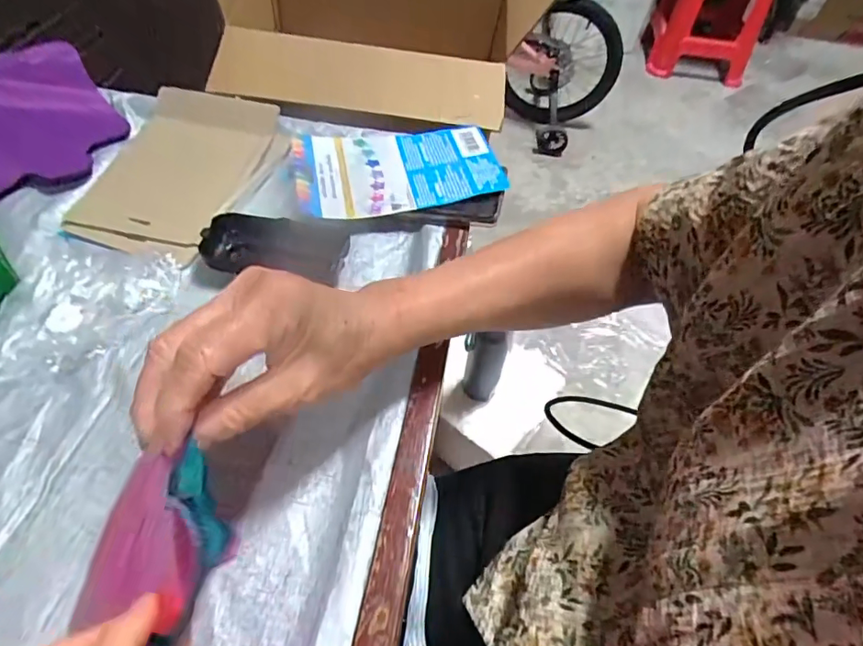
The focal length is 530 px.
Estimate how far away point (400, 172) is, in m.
0.476
